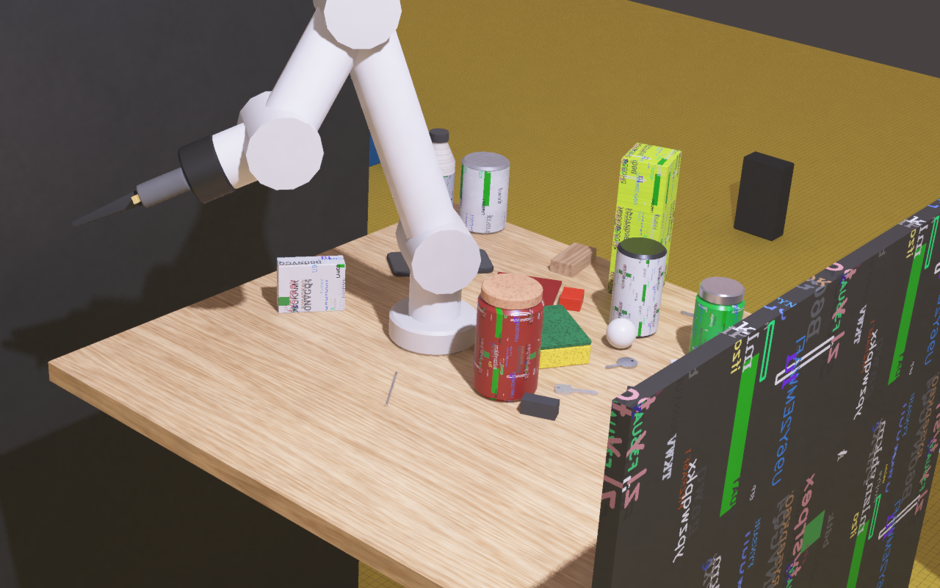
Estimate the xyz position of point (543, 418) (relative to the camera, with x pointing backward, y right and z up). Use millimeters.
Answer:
(-1766, 89, -149)

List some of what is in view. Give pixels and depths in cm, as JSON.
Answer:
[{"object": "sponge", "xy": [562, 339], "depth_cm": 188.0}]

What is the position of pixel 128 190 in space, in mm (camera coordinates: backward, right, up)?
(-2093, -485, 147)

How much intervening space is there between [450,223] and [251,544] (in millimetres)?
958

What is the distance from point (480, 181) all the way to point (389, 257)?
191 millimetres

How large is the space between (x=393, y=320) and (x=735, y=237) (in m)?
2.836

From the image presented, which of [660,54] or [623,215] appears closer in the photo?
[623,215]

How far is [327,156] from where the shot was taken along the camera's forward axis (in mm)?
2394

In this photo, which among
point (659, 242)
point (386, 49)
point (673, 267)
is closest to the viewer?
point (386, 49)

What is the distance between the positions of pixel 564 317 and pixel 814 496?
44.6cm

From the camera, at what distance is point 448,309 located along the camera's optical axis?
1893mm

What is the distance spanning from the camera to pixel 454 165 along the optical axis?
2226mm

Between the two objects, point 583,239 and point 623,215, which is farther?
point 583,239

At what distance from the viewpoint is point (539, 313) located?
175.9 cm

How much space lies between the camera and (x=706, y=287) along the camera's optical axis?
1867 millimetres

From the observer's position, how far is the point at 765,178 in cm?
450.5

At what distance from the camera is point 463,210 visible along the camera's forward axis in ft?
7.377

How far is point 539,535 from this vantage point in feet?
5.083
